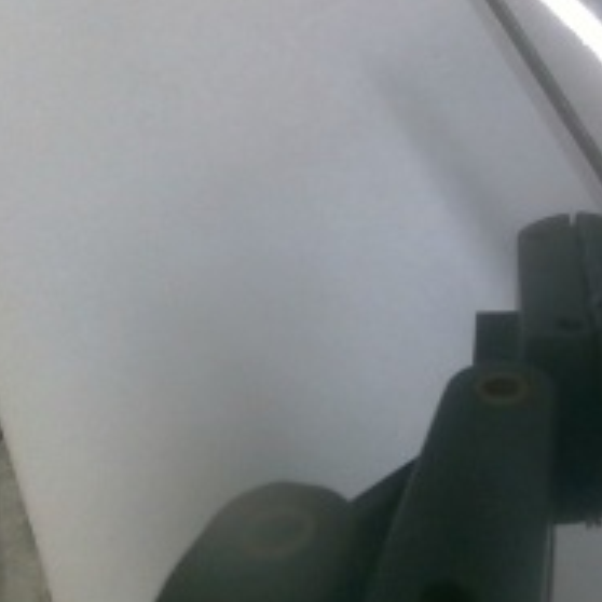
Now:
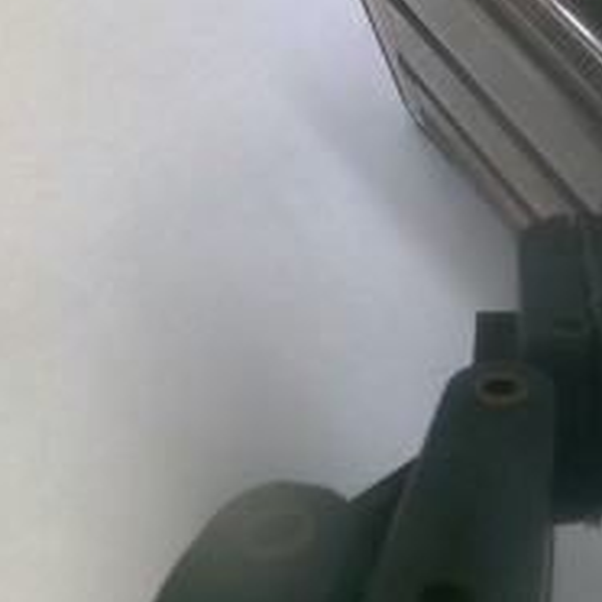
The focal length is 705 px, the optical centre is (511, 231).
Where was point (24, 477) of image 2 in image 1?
[302, 272]
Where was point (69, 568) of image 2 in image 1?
[344, 353]
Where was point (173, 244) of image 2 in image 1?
[439, 79]
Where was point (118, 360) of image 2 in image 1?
[387, 179]
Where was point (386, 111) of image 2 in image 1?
out of view
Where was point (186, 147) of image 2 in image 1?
out of view
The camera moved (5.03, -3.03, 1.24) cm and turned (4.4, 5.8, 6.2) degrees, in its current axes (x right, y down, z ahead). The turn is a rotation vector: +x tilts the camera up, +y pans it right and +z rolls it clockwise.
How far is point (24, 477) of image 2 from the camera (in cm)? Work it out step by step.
In image 1: (302, 272)
Lens distortion: too large to triangulate
Depth ≈ 18.6 cm
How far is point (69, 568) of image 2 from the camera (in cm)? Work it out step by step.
In image 1: (344, 353)
Lens distortion: small
With the camera's turn undone = (344, 353) rotated by (-4.4, -5.8, -6.2) degrees = (281, 436)
Parallax in x = 281 - 69 = 212 px
Pixels from centre = 281 - 511 = -230 px
Depth = (focal length · move right - pixels from centre · move ahead) / parallax = (705 · 5.03 - (-230) · 1.24) / 212 = (3546.15 - (-285.2)) / 212 = 3831.35 / 212 = 18.1 cm
